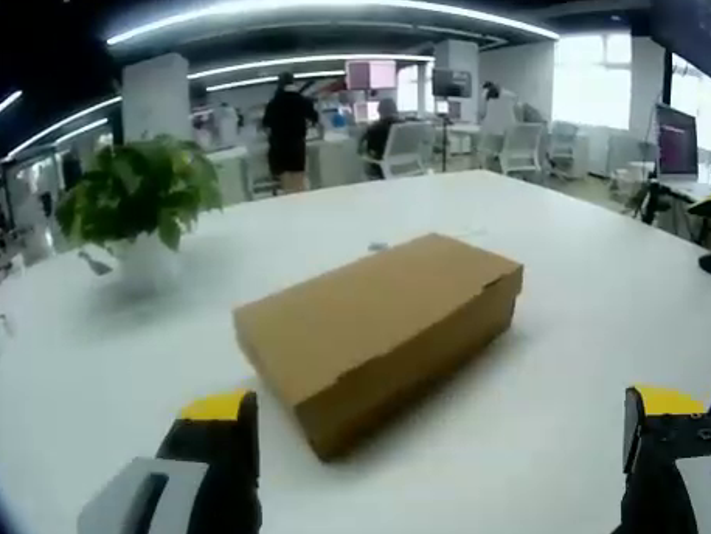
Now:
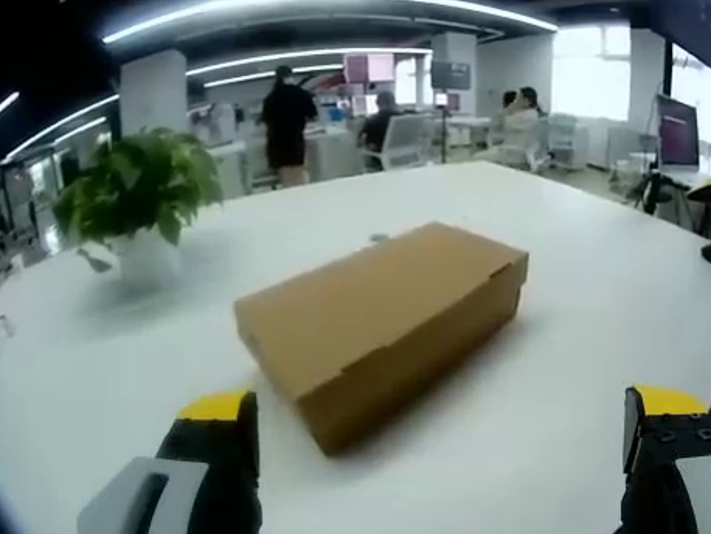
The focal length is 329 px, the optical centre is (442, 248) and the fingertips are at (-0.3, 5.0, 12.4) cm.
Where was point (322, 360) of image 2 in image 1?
[319, 367]
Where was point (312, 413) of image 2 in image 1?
[309, 421]
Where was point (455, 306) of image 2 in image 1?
[449, 317]
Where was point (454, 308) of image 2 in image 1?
[448, 318]
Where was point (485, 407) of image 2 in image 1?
[480, 414]
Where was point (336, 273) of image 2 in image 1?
[334, 282]
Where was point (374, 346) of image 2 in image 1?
[370, 355]
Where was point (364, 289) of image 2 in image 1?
[360, 299]
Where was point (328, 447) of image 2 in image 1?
[324, 454]
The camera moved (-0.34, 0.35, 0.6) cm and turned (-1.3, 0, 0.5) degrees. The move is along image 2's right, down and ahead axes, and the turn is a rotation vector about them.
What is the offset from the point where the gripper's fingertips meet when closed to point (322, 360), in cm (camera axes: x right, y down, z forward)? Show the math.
Match in image 1: (319, 367)
Lens distortion: too large to triangulate
Depth ≈ 22.2 cm
Right of the camera ≈ -8.8 cm
Down from the camera ≈ 8.3 cm
Offset = (right, down, depth) - fingertips = (-8.8, 8.3, 22.2) - (-0.3, 5.0, 12.4) = (-8.5, 3.3, 9.8) cm
Between the fingers? no
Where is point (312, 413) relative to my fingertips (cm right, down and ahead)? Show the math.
Match in image 1: (309, 421)
Lens distortion: too large to triangulate
Depth ≈ 20.2 cm
Right of the camera ≈ -9.3 cm
Down from the camera ≈ 11.9 cm
Offset = (right, down, depth) - fingertips = (-9.3, 11.9, 20.2) - (-0.3, 5.0, 12.4) = (-9.0, 6.9, 7.8) cm
Between the fingers? no
